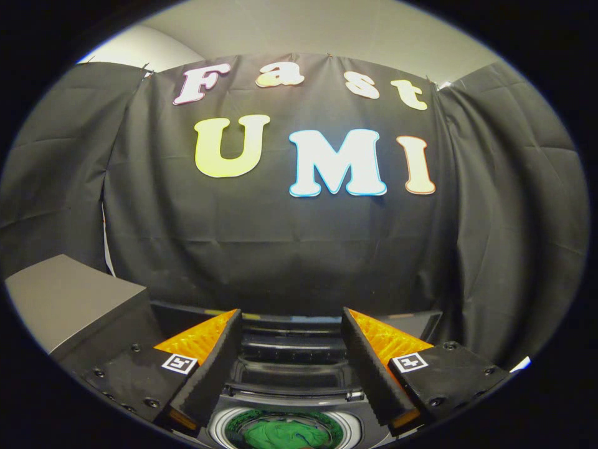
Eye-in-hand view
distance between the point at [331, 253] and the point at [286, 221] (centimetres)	21.3
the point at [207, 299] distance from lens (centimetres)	78.2
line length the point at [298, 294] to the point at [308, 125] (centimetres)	77.7
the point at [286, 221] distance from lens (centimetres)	74.6
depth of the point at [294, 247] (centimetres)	74.5
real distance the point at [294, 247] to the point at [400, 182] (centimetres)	51.4
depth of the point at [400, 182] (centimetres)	73.6
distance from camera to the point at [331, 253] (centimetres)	74.2
